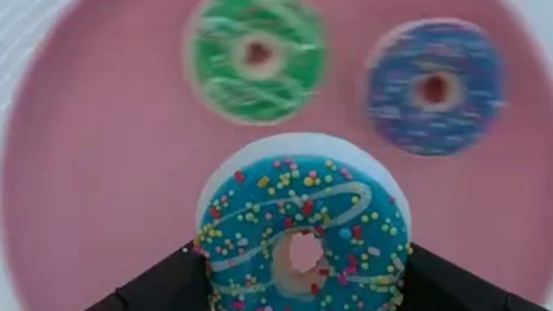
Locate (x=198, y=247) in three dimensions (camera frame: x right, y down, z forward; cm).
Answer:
(-1.6, 1.9, 9.2)

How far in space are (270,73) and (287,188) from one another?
0.080 metres

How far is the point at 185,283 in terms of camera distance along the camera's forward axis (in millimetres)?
77

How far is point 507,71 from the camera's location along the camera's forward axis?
159mm

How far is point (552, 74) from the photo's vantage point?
18.6cm

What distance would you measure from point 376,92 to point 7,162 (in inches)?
4.92

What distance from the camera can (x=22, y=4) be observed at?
0.544ft

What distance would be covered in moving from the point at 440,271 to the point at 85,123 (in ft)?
0.392

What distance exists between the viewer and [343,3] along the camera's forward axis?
0.160 metres

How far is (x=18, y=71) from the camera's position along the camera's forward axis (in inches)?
6.60

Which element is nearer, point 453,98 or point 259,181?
point 259,181

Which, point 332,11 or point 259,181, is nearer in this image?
point 259,181

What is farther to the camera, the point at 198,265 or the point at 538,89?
the point at 538,89

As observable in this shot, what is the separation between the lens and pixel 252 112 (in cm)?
15.8

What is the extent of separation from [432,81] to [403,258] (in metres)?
0.089

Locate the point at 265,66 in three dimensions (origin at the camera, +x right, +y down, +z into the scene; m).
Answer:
(-0.004, -0.030, 0.157)

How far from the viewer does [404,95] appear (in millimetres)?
160
